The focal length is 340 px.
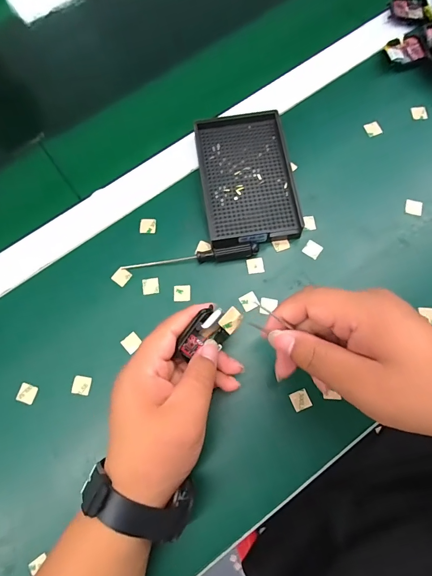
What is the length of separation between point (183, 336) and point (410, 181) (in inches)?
11.33

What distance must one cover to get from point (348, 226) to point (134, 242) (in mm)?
214

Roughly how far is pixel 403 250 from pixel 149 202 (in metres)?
0.258

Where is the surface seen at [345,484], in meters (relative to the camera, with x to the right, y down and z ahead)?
(0.137, 0.208, 0.361)

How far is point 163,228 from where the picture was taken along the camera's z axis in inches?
13.83

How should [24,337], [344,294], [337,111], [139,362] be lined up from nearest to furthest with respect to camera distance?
[344,294] < [139,362] < [24,337] < [337,111]

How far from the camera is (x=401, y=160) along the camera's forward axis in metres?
0.361

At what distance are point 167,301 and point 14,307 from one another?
14.9 centimetres

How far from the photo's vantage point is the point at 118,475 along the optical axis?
0.223 metres

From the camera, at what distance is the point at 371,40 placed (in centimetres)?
40.2

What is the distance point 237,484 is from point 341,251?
23.7 centimetres

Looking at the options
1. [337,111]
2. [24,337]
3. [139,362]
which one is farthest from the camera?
[337,111]

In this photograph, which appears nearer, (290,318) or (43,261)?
(290,318)

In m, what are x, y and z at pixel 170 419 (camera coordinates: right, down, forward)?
(-0.030, 0.087, 0.226)

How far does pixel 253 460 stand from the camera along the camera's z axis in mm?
312

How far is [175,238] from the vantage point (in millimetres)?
349

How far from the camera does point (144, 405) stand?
22.7 cm

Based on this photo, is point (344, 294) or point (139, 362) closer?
point (344, 294)

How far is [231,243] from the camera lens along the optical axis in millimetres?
328

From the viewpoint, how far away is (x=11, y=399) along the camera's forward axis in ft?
1.012

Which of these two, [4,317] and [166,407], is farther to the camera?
[4,317]

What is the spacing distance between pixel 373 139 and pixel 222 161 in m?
0.167

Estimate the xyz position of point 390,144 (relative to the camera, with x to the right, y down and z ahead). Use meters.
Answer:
(0.187, -0.155, 0.368)
